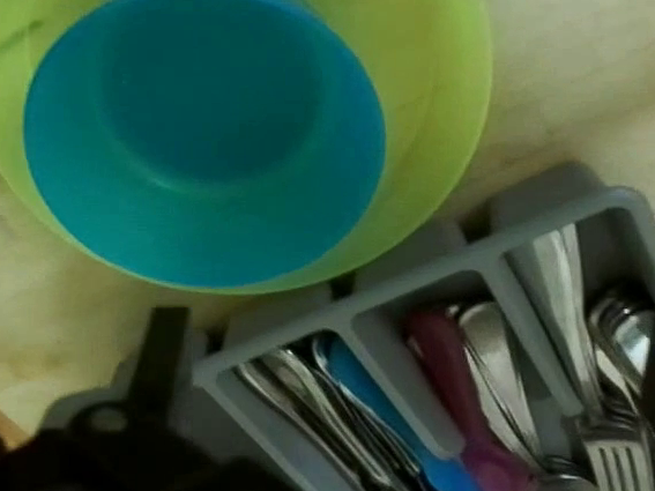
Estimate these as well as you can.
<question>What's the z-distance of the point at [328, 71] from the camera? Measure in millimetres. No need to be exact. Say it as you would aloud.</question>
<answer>Two hundred ninety-six millimetres</answer>
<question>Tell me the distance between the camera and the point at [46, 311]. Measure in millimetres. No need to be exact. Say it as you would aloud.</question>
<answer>Three hundred eighty-four millimetres</answer>
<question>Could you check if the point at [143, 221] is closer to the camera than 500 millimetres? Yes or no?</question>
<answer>Yes</answer>
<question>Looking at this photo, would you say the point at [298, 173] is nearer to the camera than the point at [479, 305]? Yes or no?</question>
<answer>Yes</answer>
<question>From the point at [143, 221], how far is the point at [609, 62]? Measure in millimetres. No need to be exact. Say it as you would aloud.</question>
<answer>One hundred eighty-four millimetres</answer>
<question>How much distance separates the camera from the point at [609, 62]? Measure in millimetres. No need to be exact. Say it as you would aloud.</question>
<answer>Three hundred twenty-four millimetres</answer>
